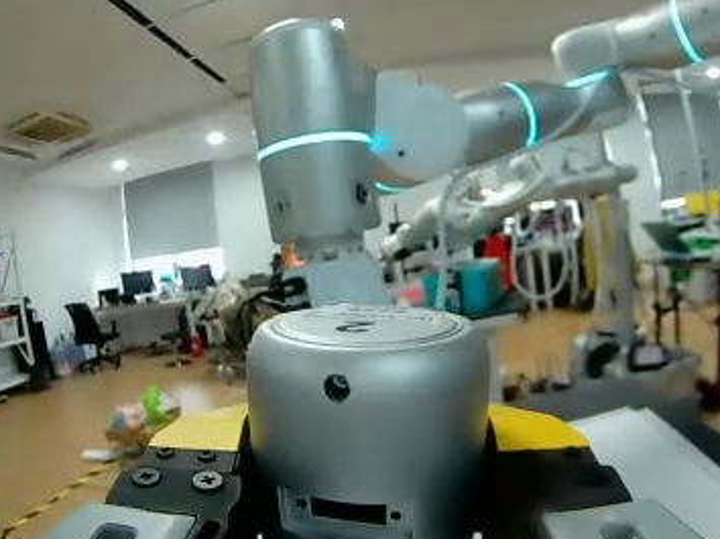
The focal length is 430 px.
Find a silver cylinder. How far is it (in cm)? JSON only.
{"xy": [314, 96], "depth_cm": 32.9}
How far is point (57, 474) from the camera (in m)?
1.618
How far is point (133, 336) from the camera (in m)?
5.177
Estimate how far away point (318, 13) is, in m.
2.691
